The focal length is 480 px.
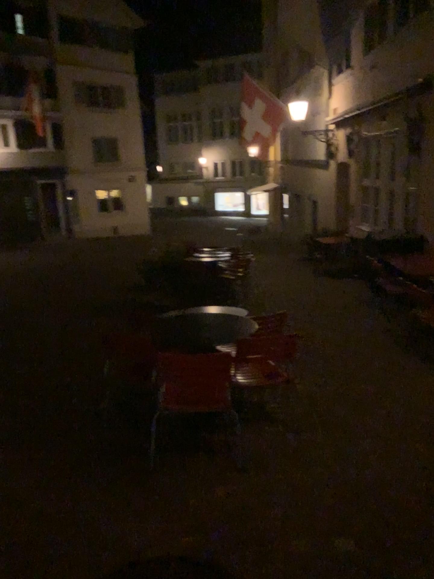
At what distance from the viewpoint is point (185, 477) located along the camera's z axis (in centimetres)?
279

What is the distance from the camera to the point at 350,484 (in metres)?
2.69

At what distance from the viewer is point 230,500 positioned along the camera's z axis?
101 inches

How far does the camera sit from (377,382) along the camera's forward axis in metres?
4.11

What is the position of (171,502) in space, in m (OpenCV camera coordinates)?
(-0.23, 1.15, 2.55)

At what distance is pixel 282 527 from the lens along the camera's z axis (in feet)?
7.68

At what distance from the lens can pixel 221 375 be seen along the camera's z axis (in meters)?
2.98

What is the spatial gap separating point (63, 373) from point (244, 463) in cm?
222

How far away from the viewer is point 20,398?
12.9 feet

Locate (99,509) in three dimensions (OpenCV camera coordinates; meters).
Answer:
(-0.60, 1.16, 2.49)

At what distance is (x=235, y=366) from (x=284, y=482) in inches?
30.1

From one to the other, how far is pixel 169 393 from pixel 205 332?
0.45m

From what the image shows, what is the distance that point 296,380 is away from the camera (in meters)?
4.26

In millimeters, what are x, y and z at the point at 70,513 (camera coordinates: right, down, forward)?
(-742, 1170, 2463)

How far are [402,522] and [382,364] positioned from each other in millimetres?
2302

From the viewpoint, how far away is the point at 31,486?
8.88 ft
